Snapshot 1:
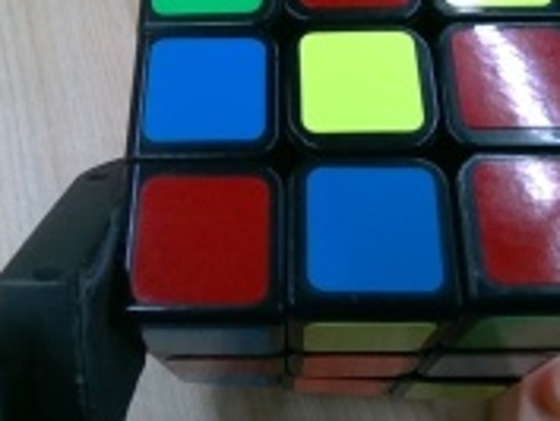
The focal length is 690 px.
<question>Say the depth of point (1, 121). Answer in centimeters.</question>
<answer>approximately 16.0 cm</answer>
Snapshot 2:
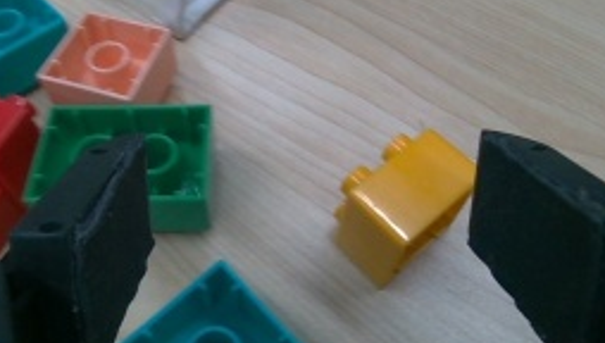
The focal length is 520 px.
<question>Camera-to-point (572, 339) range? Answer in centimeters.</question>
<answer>approximately 7.6 cm</answer>
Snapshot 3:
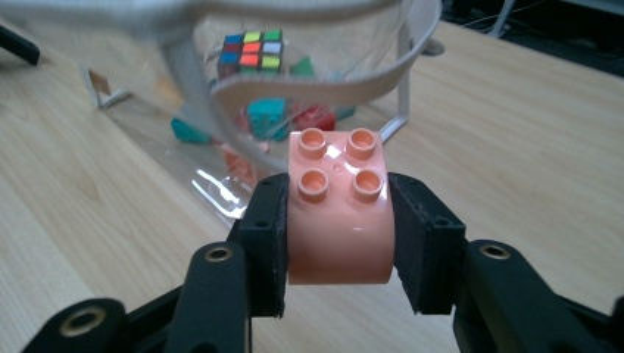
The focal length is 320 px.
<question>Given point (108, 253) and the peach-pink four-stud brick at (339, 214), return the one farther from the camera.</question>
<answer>point (108, 253)</answer>
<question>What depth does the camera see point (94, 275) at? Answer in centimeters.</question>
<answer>approximately 21.1 cm</answer>
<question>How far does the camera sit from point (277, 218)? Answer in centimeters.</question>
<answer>approximately 7.7 cm</answer>
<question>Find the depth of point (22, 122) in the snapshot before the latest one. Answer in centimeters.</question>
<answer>approximately 13.8 cm</answer>
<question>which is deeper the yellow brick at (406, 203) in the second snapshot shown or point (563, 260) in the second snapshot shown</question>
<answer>the yellow brick at (406, 203) in the second snapshot shown</answer>
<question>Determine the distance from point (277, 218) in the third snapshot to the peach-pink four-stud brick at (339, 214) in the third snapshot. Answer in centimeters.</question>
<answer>approximately 2.2 cm</answer>
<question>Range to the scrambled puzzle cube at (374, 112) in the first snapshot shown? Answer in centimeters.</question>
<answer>approximately 8.1 cm</answer>
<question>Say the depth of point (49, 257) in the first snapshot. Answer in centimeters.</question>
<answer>approximately 7.1 cm</answer>
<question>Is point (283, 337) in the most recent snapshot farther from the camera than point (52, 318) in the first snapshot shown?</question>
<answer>yep</answer>
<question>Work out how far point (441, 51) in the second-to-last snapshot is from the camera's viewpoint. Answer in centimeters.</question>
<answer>approximately 19.9 cm</answer>
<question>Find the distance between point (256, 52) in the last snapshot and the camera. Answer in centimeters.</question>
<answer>approximately 28.4 cm</answer>
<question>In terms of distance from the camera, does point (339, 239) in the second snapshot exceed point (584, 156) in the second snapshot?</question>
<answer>nope</answer>
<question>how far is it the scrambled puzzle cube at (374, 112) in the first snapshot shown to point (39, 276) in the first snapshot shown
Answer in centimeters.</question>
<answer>approximately 4.1 cm</answer>
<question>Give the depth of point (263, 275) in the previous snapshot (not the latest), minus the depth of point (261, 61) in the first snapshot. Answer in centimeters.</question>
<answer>6.6 cm</answer>
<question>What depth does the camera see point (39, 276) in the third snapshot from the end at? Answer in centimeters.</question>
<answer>approximately 6.8 cm</answer>
